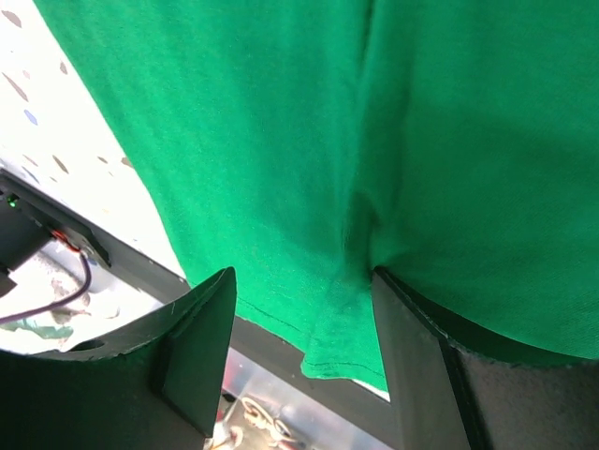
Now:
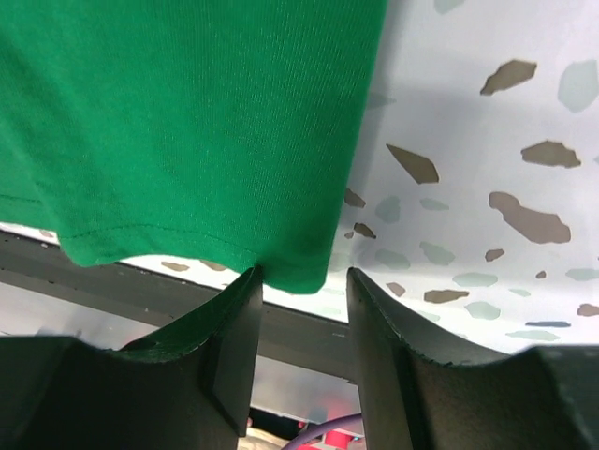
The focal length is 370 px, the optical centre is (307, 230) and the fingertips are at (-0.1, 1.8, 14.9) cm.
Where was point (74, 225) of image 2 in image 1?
[320, 360]
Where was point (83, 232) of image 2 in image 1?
[322, 363]
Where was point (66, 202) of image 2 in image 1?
[325, 349]
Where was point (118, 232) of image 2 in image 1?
[341, 365]
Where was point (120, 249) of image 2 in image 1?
[335, 372]
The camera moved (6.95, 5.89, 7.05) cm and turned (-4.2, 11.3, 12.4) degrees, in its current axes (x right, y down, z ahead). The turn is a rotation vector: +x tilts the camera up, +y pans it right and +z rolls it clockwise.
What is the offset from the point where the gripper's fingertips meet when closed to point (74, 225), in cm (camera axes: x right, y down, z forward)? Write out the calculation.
In image 1: (320, 360)
Lens distortion: small
Without the rotation = (320, 360) rotated by (4.2, -11.3, -12.4) degrees = (272, 333)
Shift in x = 272 − 74 = 198 px
Pixels from centre = 272 − 307 = -35 px
Depth = (focal length × move right − pixels from centre × move ahead) / shift = (370 × 6.95 − (-35) × 7.05) / 198 = (2571.5 − (-246.75)) / 198 = 2818.25 / 198 = 14.2 cm
Right of the camera ≈ -9.1 cm
Down from the camera ≈ -0.2 cm
Offset = (right, down, depth) − fingertips = (-9.1, -0.2, 14.2) − (-0.1, 1.8, 14.9) = (-9.0, -2.0, -0.7) cm
If I closed now, would that point be between the fingertips? no
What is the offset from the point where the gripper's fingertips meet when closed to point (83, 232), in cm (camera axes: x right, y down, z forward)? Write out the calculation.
In image 1: (322, 363)
Lens distortion: small
Without the rotation = (322, 363) rotated by (4.2, -11.3, -12.4) degrees = (275, 335)
Shift in x = 275 − 83 = 192 px
Pixels from centre = 275 − 307 = -32 px
Depth = (focal length × move right − pixels from centre × move ahead) / shift = (370 × 6.95 − (-32) × 7.05) / 192 = (2571.5 − (-225.6)) / 192 = 2797.1 / 192 = 14.6 cm
Right of the camera = (x − centre x) × depth / focal length = (83 − 307) × 14.6 / 370 = -8.8 cm
Down from the camera = (y − centre y) × depth / focal length = (232 − 230) × 14.6 / 370 = 0.1 cm
Offset = (right, down, depth) − fingertips = (-8.8, 0.1, 14.6) − (-0.1, 1.8, 14.9) = (-8.7, -1.7, -0.3) cm
If I closed now, would that point be between the fingertips? no
